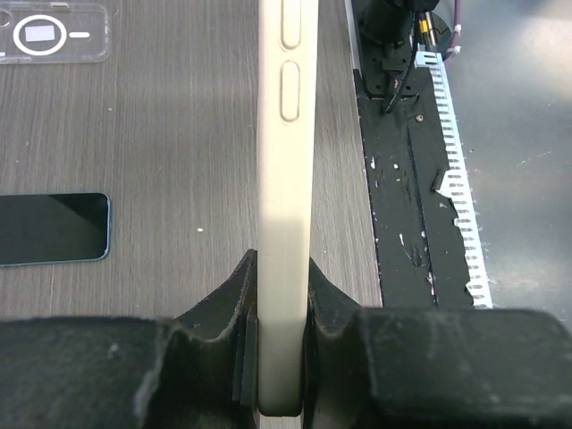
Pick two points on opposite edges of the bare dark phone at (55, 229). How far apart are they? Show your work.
Real size: about 7.0 cm
Endpoints: (54, 193), (56, 261)
Size in pixels = sqrt((56 - 54)^2 + (261 - 193)^2) = 68 px
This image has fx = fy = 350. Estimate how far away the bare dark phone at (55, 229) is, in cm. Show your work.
Depth = focal length * real size / size in pixels = 350 * 7.0 / 68 = 36.0 cm
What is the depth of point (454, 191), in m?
0.417
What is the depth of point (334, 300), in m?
0.090
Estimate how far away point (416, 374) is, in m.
0.031
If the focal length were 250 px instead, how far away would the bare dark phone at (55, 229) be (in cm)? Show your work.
Depth = focal length * real size / size in pixels = 250 * 7.0 / 68 = 25.7 cm
